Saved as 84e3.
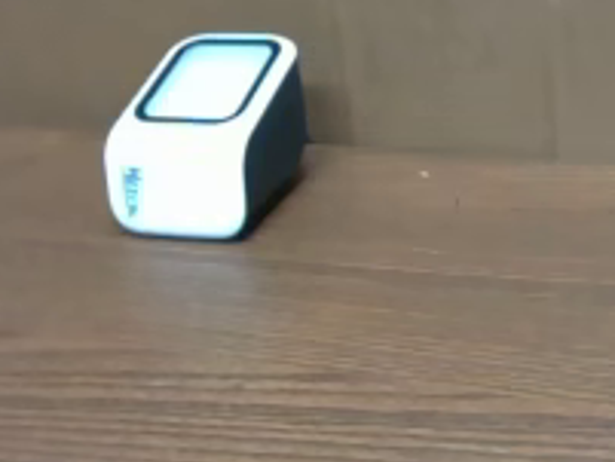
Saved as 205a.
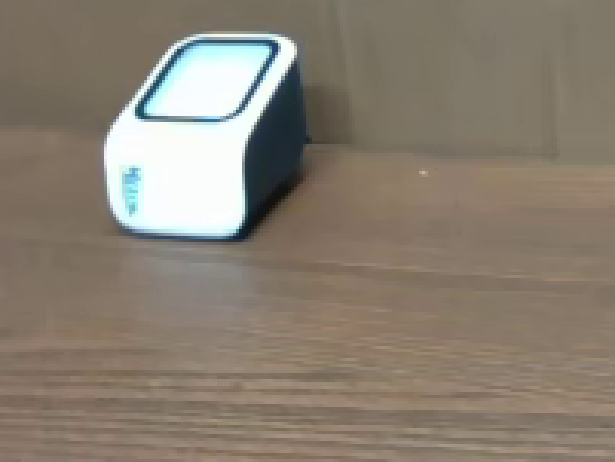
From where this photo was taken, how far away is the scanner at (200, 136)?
I'd estimate 0.579 m.
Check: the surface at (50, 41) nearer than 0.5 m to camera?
No
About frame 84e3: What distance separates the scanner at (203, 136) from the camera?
It's about 0.579 m away.
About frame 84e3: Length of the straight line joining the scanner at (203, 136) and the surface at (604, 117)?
Close to 0.246 m.
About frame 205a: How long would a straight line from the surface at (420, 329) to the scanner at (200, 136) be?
The distance is about 0.182 m.
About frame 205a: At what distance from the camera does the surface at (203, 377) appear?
Roughly 0.470 m from the viewpoint.
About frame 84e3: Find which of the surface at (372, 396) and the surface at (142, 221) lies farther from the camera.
Probably the surface at (142, 221).
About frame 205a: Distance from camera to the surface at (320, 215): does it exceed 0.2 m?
Yes
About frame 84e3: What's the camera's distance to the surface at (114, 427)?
Somewhere near 0.447 m.
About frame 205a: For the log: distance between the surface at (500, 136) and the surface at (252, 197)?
About 0.176 m, straight-line.
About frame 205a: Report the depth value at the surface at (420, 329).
The surface at (420, 329) sits about 0.477 m away.
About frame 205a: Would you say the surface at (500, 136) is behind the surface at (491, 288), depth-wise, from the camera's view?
Yes
